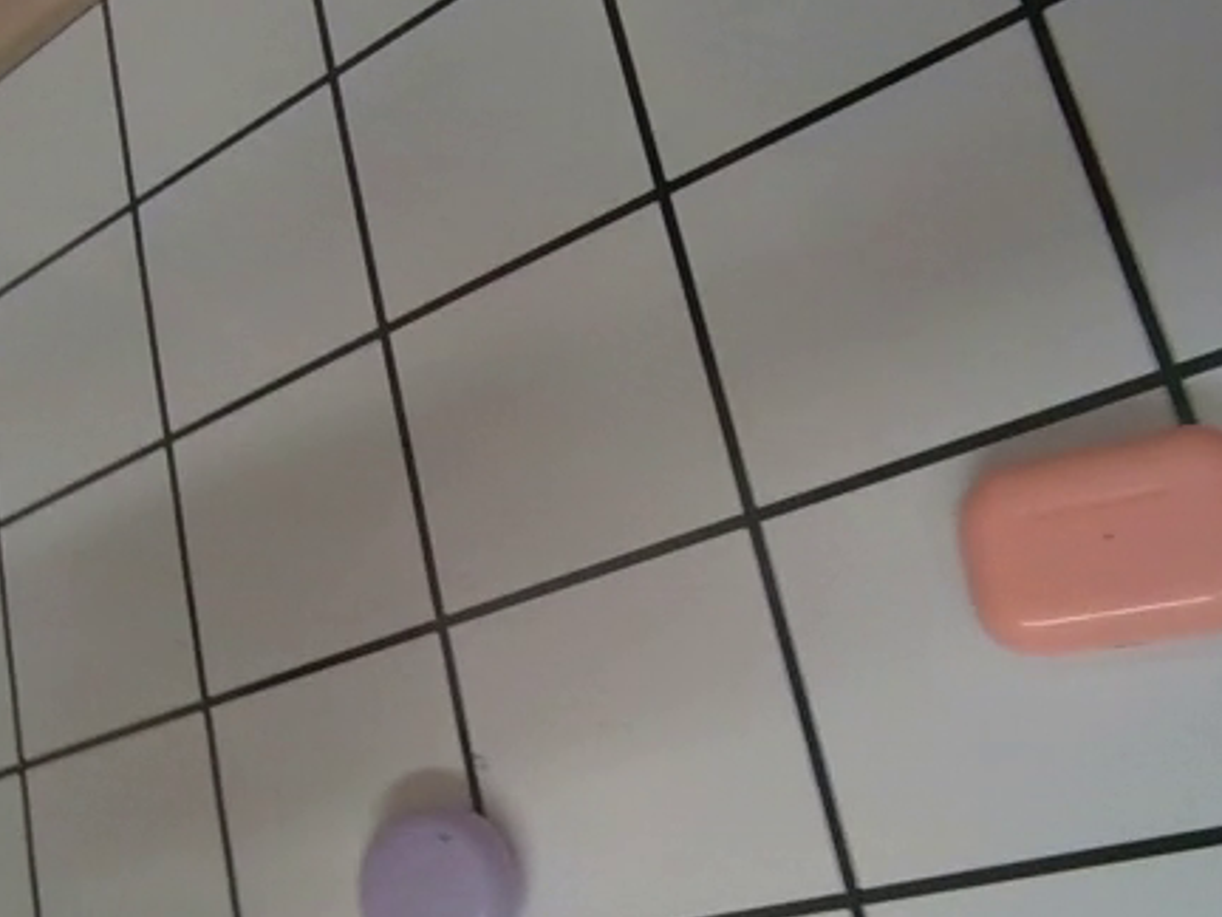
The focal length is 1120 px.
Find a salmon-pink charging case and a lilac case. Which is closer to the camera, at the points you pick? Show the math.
Salmon-pink charging case: pixel (1121, 541), depth ~ 23.4 cm
Lilac case: pixel (437, 873), depth ~ 31.2 cm
Comparison: 23.4 < 31.2
Closer to the camera: salmon-pink charging case
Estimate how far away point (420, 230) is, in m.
0.362
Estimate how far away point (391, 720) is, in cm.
34.8
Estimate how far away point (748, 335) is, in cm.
30.2
